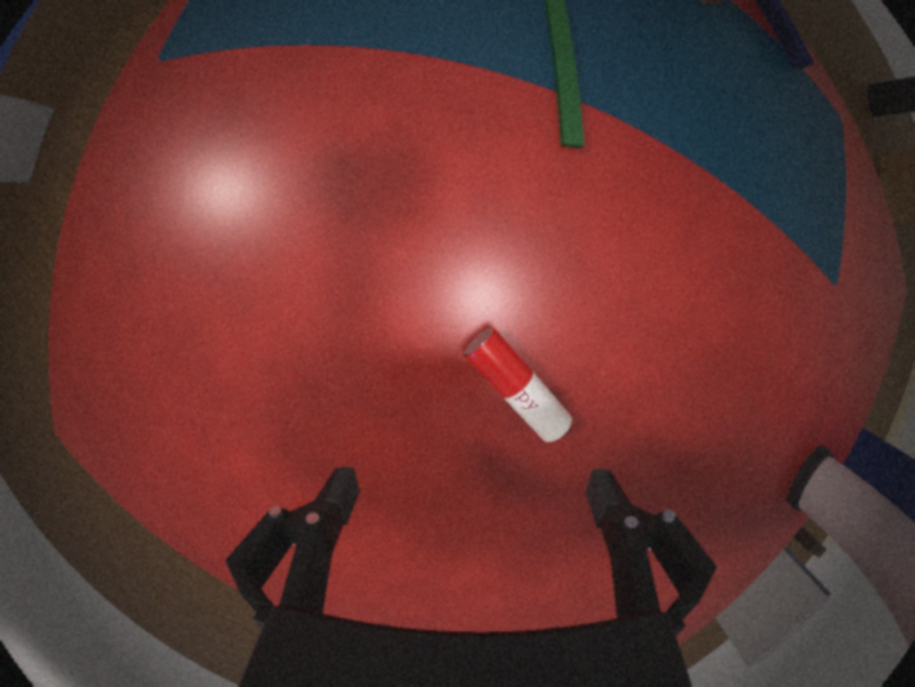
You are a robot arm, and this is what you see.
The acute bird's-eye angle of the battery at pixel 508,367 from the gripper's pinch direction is 49°.
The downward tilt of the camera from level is 75°.
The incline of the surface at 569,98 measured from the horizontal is 0°.
